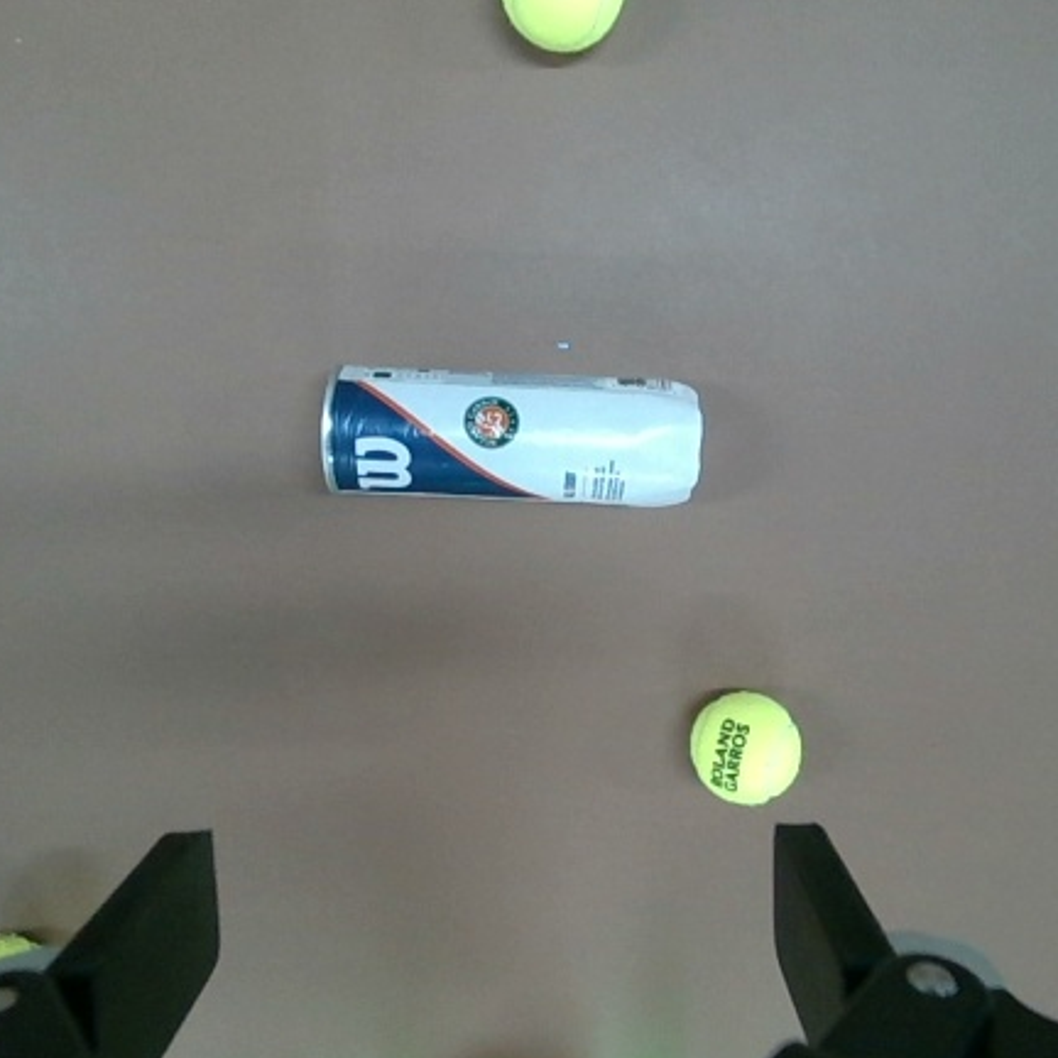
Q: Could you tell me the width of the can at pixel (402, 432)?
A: 7.0 centimetres
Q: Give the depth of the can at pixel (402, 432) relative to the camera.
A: 52.1 centimetres
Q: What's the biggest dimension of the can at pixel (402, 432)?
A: 20.9 centimetres
